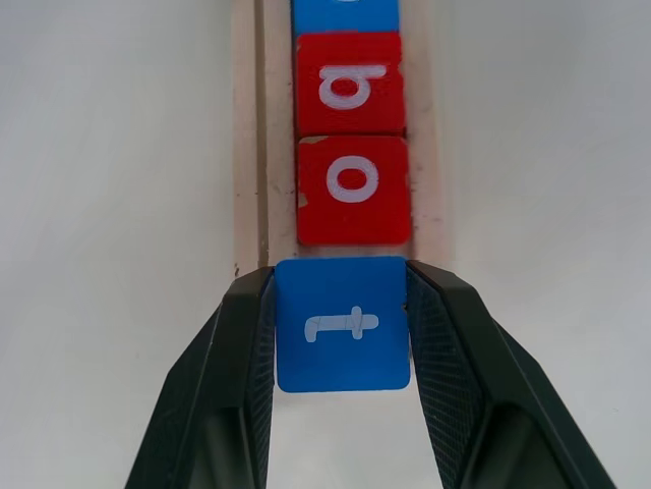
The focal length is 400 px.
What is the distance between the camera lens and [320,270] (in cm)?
9.5

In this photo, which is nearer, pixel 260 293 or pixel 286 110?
pixel 260 293

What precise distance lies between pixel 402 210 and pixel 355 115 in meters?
0.028

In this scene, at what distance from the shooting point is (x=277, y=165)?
0.115 m

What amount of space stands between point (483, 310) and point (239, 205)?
0.237 ft

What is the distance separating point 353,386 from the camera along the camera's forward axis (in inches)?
3.83

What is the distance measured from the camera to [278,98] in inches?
4.58

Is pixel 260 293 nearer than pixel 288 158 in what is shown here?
Yes

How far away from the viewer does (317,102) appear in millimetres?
106

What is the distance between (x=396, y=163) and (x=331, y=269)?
0.034 meters

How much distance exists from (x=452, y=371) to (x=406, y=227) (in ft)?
0.148

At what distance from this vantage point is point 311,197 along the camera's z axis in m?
0.104

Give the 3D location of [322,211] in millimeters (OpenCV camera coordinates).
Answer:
(1, -9, 104)

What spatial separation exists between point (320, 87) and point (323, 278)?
5.1cm

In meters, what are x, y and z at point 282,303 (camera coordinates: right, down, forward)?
(-0.009, 0.014, 0.096)

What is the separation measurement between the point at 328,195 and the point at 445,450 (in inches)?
2.46

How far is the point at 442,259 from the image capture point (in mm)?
119

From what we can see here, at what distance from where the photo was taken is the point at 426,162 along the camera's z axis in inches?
4.79

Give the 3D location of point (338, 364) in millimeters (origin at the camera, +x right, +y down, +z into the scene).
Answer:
(5, 28, 96)

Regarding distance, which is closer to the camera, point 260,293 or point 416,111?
point 260,293

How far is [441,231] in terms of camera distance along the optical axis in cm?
12.0
